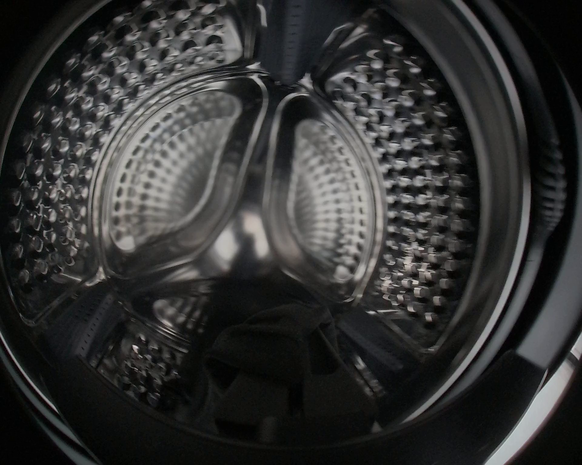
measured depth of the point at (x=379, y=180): 23.4 cm
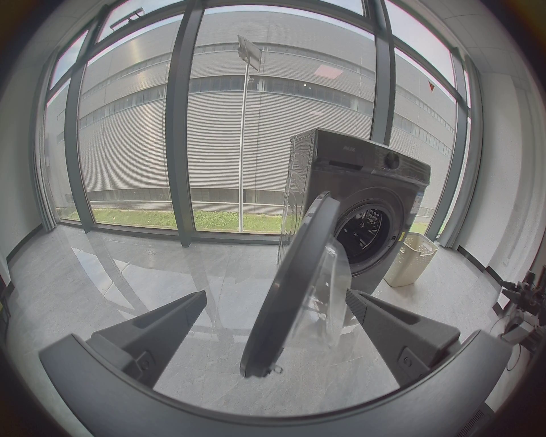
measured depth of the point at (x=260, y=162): 101.9 cm
